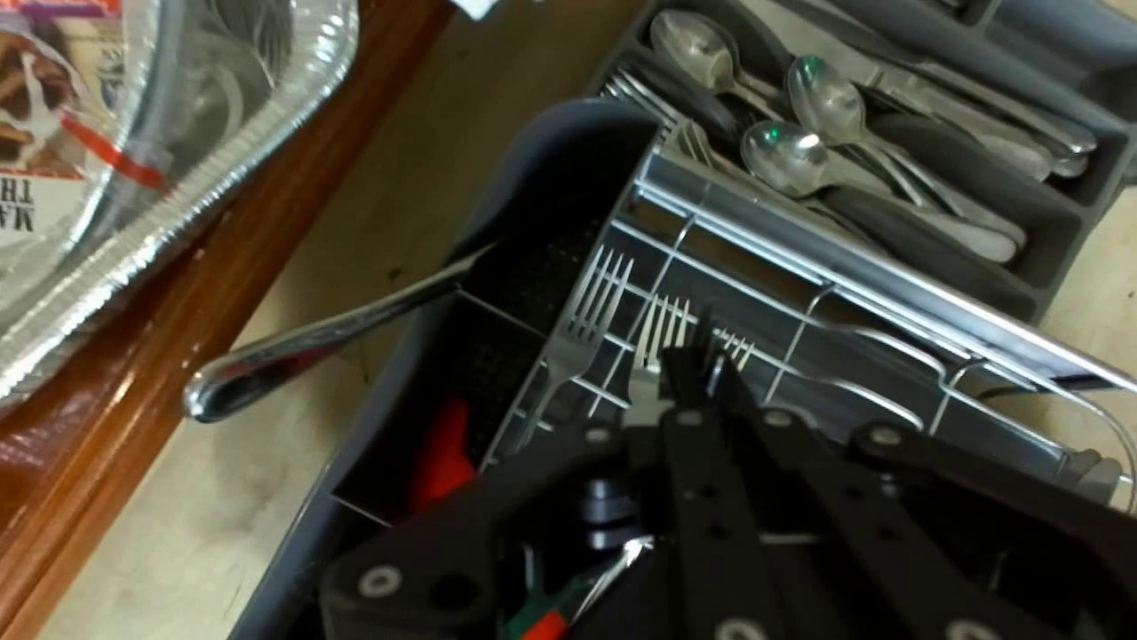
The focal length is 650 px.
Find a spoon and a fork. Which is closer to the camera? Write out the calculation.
Spoon: at (787, 156), depth ~ 41.4 cm
Fork: at (590, 309), depth ~ 37.4 cm
Depths: 37.4 < 41.4
Closer: fork
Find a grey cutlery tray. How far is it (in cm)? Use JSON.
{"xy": [1055, 207], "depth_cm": 40.3}
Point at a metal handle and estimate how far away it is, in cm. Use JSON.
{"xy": [250, 363], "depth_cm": 19.4}
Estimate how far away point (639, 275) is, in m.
0.38
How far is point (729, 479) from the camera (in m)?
0.10
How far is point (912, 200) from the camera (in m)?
0.42
